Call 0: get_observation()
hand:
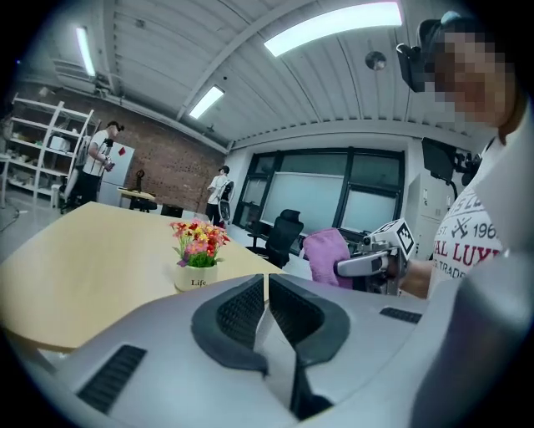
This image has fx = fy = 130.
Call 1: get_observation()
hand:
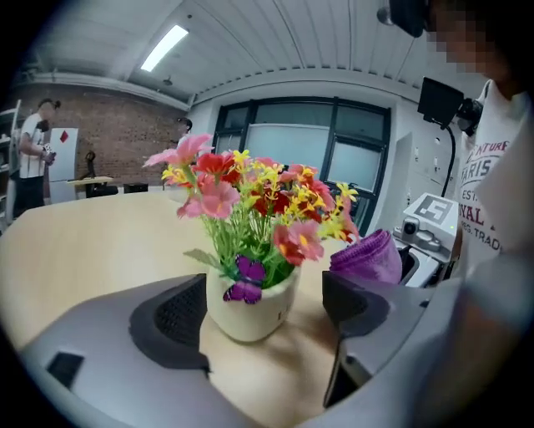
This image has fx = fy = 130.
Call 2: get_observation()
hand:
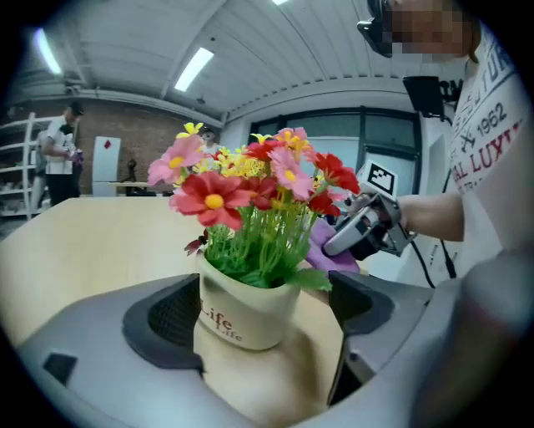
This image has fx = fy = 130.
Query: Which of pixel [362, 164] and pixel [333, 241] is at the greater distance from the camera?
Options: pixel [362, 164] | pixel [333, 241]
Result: pixel [362, 164]
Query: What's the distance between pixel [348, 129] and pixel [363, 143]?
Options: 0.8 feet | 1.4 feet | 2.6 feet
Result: 1.4 feet
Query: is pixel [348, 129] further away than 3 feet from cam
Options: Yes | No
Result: Yes
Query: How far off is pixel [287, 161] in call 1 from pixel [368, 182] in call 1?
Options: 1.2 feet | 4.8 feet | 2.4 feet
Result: 4.8 feet
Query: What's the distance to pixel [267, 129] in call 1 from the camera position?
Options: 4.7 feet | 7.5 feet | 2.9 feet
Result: 7.5 feet
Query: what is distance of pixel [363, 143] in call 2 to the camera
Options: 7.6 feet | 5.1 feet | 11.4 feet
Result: 5.1 feet
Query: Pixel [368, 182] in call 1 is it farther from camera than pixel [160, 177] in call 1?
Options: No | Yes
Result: No
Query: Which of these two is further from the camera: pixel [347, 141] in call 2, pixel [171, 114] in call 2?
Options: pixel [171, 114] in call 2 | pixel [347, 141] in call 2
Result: pixel [171, 114] in call 2
